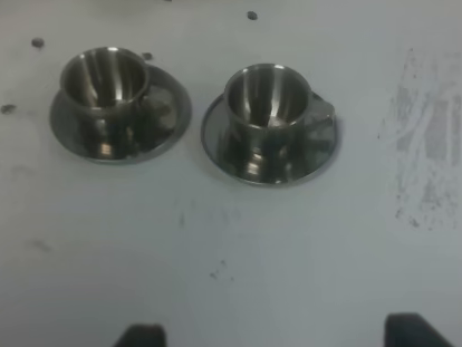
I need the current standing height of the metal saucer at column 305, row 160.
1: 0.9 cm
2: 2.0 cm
2

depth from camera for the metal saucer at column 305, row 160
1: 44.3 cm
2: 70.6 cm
1

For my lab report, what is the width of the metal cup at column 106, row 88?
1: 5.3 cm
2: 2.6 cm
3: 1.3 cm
1

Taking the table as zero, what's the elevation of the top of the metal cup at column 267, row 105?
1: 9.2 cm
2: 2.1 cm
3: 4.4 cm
3

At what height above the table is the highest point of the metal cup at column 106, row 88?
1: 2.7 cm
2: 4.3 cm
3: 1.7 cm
2

